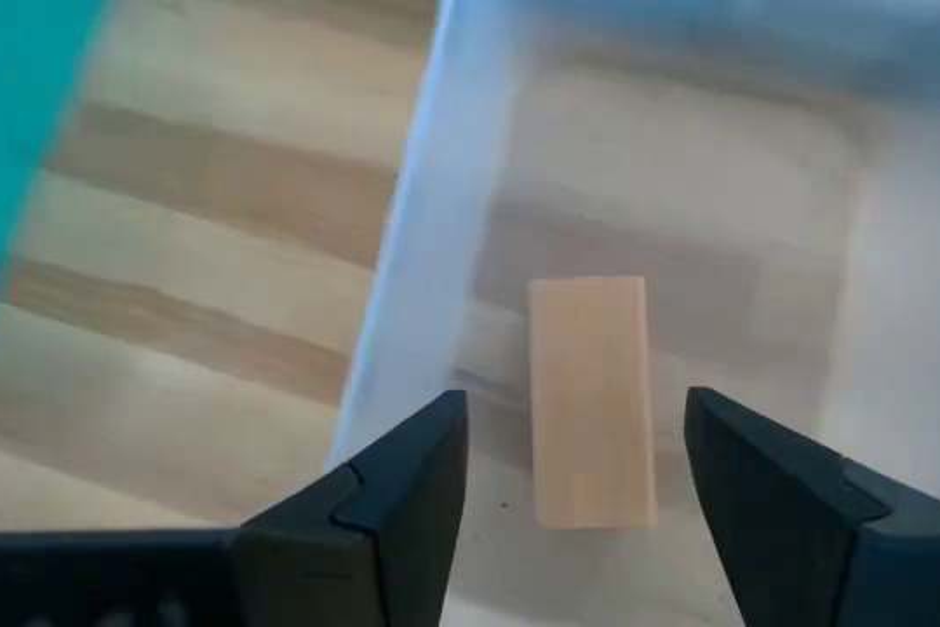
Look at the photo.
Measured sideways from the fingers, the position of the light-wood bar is 0.004 metres to the right.
